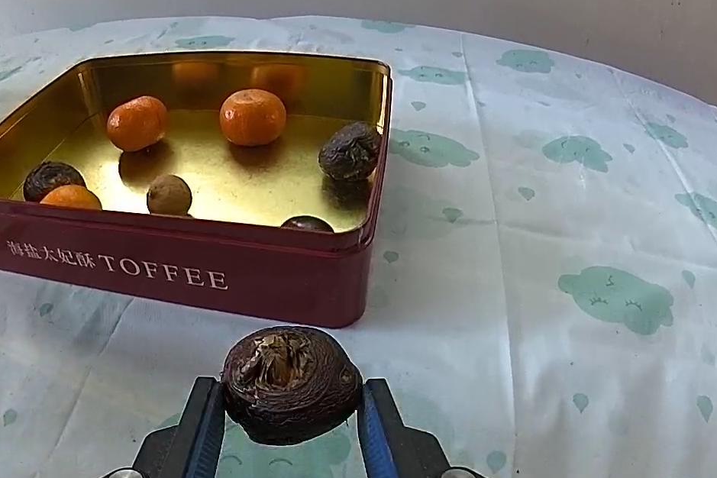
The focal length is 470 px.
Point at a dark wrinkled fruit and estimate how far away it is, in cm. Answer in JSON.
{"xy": [290, 386], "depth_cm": 11.2}
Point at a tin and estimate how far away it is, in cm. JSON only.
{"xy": [171, 273], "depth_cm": 19.4}
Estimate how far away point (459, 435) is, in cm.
16.0
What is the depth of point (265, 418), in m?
0.110
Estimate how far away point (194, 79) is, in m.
0.317
